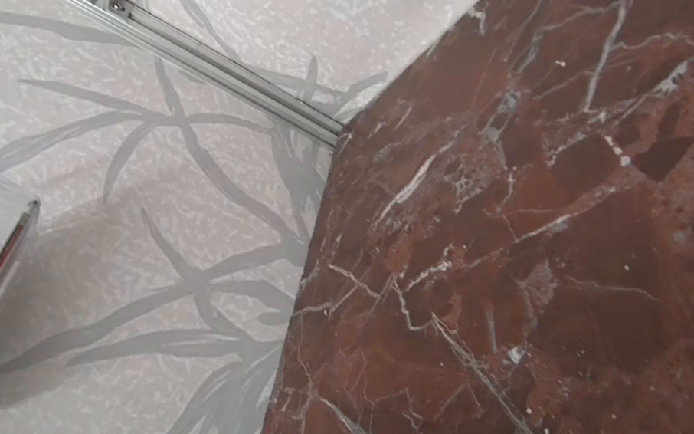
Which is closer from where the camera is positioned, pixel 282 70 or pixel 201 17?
pixel 201 17

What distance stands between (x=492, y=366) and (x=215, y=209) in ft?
1.57

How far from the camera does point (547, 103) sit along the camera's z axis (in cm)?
39.1

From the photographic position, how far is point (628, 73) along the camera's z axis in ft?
1.10

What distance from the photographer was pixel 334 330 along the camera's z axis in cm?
53.8

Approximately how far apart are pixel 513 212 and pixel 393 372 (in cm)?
14.9

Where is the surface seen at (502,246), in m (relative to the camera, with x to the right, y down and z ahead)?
(0.104, 0.018, 0.370)

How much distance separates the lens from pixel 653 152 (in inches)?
11.75

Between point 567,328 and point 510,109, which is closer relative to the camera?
point 567,328

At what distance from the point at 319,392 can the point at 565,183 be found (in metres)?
0.30

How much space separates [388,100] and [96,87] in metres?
0.40

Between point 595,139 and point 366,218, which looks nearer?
point 595,139

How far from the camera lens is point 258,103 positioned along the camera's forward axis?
2.570ft

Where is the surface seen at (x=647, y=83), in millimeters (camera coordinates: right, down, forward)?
(171, -72, 319)

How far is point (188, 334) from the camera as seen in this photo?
2.130 feet

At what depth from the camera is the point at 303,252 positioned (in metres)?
0.77

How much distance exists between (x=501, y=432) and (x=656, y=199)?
5.65 inches

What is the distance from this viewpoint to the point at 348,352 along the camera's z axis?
49.8cm

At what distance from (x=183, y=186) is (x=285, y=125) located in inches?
7.73

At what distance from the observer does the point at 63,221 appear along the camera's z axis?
1.989 ft

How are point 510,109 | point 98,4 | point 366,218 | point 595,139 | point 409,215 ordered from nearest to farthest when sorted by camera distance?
point 595,139
point 510,109
point 409,215
point 366,218
point 98,4

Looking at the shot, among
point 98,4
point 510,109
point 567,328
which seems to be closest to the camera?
point 567,328

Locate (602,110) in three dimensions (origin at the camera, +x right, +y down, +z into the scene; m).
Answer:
(0.156, -0.063, 0.342)
